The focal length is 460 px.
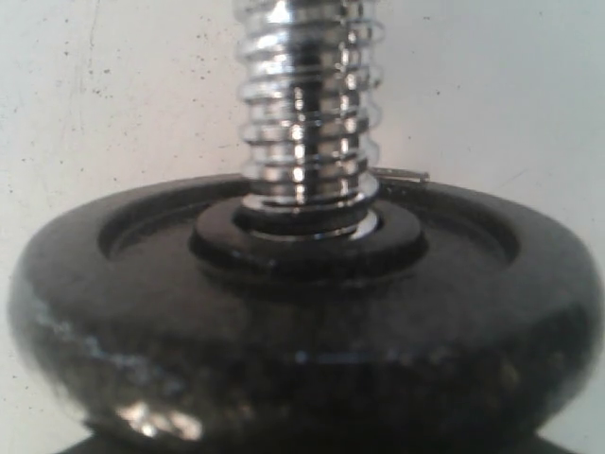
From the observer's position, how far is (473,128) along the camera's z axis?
144 mm

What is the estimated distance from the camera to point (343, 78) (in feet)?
0.29

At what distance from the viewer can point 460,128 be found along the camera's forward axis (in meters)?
0.14

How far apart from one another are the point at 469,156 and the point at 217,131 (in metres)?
0.08

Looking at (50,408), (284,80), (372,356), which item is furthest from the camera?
(50,408)

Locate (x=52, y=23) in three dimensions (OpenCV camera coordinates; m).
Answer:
(-0.067, -0.050, 0.128)

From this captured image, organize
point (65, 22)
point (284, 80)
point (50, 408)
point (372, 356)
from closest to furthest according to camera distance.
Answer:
point (372, 356)
point (284, 80)
point (65, 22)
point (50, 408)

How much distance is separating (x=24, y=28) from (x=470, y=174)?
0.442 ft

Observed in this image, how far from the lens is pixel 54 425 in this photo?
0.15m

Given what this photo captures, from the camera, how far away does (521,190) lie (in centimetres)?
14.7

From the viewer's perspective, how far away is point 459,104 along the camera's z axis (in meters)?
0.14

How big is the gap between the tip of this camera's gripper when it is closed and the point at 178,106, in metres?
0.07

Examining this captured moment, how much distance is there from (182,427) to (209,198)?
0.240 ft

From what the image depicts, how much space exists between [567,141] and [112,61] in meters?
0.14

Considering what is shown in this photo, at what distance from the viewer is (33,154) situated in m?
0.13

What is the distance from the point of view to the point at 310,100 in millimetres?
88

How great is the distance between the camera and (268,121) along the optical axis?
0.09 metres

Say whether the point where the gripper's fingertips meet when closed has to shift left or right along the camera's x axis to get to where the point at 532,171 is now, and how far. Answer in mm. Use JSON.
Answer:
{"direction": "right", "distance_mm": 71}

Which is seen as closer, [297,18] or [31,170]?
[297,18]

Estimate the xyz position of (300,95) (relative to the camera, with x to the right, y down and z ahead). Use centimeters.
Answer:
(0.0, -2.1, 8.8)

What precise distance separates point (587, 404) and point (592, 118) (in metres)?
0.10

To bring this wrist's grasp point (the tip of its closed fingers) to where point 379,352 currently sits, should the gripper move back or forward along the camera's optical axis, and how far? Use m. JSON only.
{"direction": "back", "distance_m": 0.052}

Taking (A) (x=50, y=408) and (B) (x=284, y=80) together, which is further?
(A) (x=50, y=408)

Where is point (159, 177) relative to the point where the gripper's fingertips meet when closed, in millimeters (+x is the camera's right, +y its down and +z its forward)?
(-43, -40, 17)

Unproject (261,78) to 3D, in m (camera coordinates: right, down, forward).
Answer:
(-0.008, -0.024, 0.089)

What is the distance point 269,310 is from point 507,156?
0.342 feet

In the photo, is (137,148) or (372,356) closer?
(372,356)
